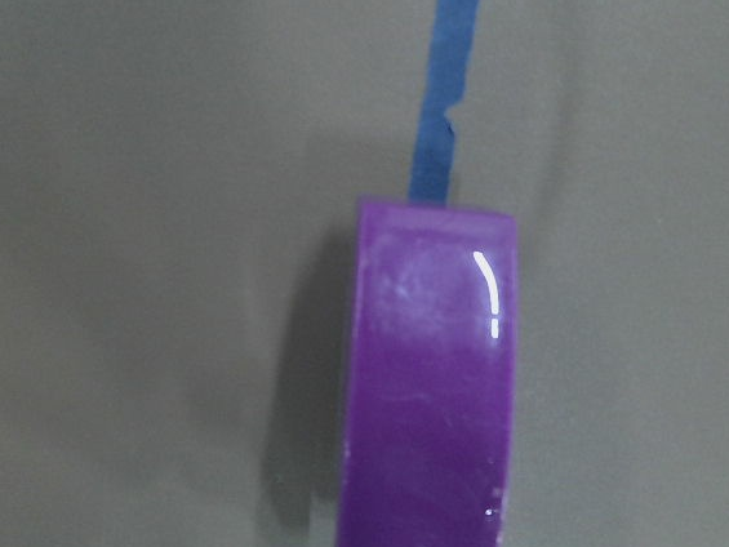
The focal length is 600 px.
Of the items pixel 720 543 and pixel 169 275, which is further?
pixel 720 543

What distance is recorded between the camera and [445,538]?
11.9 centimetres

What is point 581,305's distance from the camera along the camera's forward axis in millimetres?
156

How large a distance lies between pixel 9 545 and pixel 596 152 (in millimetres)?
186

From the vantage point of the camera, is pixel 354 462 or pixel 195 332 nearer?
pixel 354 462

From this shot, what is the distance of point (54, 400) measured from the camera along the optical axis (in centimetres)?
15.4

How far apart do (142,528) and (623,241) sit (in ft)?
0.485

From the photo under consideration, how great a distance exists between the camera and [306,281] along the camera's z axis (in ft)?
0.496

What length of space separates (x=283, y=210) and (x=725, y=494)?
144 millimetres

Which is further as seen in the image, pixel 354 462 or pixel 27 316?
pixel 27 316

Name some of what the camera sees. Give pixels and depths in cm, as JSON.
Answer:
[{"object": "block", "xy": [431, 396], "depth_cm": 11.7}]

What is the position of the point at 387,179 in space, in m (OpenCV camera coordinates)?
(0.006, -0.023, 0.147)

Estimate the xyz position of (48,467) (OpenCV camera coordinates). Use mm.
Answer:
(-84, 51, 157)

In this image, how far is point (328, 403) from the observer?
6.21 inches

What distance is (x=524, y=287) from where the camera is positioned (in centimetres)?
15.4

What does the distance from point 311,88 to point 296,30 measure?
0.013 meters

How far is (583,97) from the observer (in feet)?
0.478

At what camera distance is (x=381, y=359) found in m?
0.116
